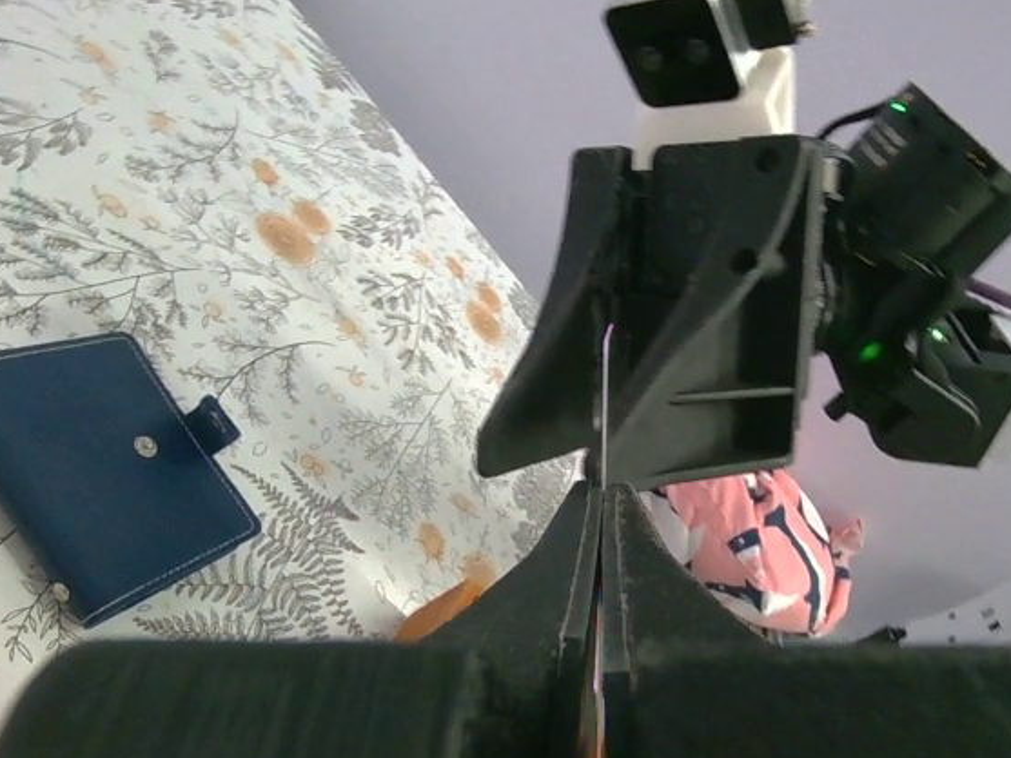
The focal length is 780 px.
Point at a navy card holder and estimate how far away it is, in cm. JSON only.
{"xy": [89, 456], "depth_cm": 28.8}
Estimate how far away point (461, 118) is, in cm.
73.3
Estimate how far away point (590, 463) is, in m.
0.201
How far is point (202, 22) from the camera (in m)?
0.538
